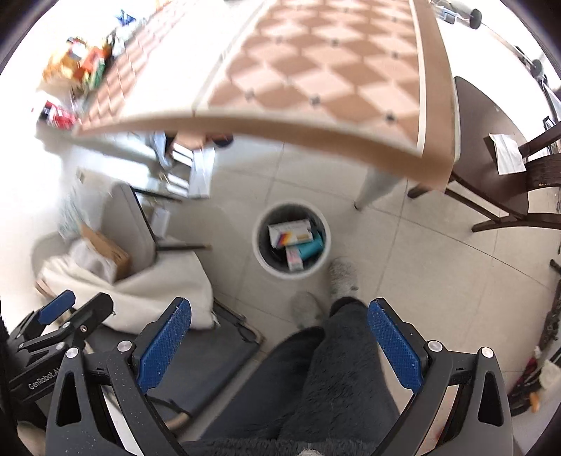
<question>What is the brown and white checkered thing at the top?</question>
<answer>It is a table with a checkered top.</answer>
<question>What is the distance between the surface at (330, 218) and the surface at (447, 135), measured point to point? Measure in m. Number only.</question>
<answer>0.759</answer>
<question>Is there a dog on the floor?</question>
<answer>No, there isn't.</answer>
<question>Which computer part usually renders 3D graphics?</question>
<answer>The GPU, or graphics card</answer>
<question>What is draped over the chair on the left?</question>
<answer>A cream-coloured cloth is draped over the chair on the left.</answer>
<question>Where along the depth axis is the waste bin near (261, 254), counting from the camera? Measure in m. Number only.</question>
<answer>0.732</answer>
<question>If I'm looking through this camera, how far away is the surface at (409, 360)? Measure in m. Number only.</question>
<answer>0.066</answer>
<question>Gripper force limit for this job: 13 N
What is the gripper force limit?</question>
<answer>13 N</answer>
